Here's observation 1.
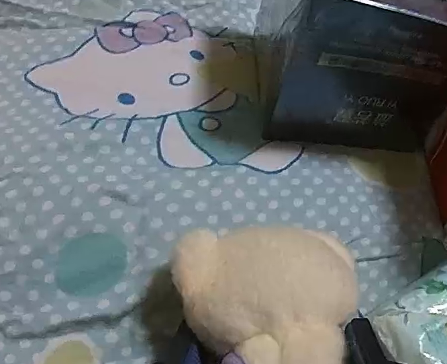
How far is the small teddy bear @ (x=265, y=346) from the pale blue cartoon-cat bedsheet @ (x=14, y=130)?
4.5 in
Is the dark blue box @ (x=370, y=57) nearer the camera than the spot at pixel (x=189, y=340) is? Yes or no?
No
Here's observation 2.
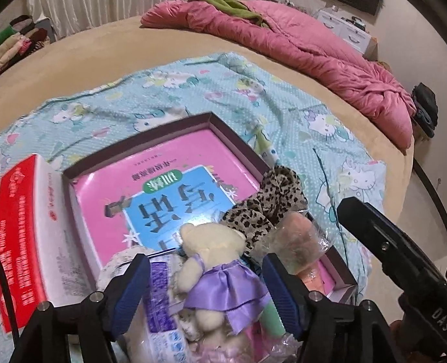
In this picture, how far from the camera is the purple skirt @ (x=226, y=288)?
4.7 in
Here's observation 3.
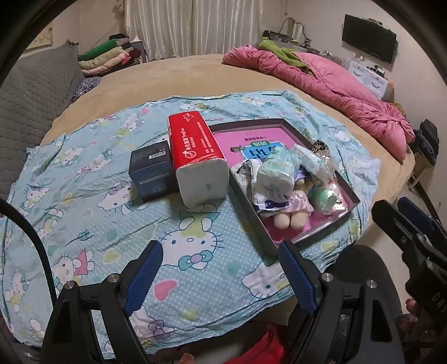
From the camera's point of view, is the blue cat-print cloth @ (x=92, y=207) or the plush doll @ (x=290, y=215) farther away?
The blue cat-print cloth
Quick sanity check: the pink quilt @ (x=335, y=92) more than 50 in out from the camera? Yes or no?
No
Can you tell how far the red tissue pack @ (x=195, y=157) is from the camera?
9.1 in
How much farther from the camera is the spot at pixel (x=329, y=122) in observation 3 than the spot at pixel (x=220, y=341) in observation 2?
15.1 in
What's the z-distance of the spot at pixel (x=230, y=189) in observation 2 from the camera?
9.5 in
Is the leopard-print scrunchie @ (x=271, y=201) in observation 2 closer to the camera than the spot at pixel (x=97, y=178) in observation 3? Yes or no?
Yes
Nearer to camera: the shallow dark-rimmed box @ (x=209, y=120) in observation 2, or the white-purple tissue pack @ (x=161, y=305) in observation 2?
The white-purple tissue pack
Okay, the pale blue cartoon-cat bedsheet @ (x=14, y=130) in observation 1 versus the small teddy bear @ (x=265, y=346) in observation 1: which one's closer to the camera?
The small teddy bear
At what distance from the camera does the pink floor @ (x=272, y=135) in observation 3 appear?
16.2 in
